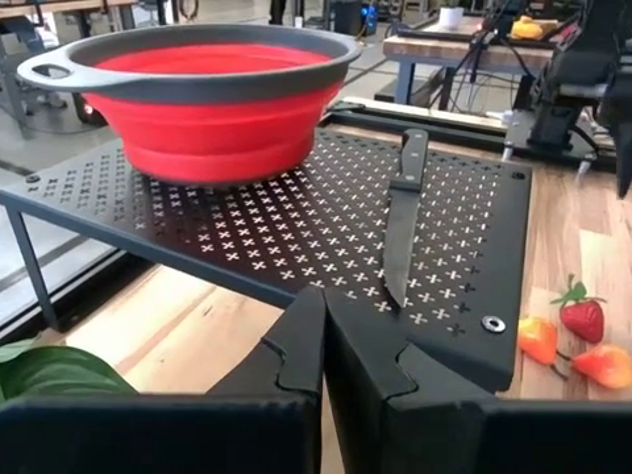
(1) What's the additional depth of the spot at pixel (52, 102) compared with the black perforated rack near (252, 225) (inches)? Number only.
Solution: 126.6
(2) What's the additional depth of the spot at pixel (295, 231) compared with the spot at pixel (357, 440) (inches)? Number only.
Solution: 6.6
(3) What's the additional depth of the red collapsible bowl near (192, 86) compared with the spot at pixel (7, 391) (inches)? Number only.
Solution: 1.6
(4) What's the additional depth of the spot at pixel (607, 105) compared with the spot at pixel (357, 424) (inches)? Number only.
Solution: 11.3
(5) Quick check: how far is the red collapsible bowl near (192, 86) from the black perforated rack near (252, 225) (inches)? Number only.
Solution: 3.2
(6) Between the spot at pixel (52, 102) and the spot at pixel (357, 440), how far is it (inches)? Number only.
Solution: 167.0
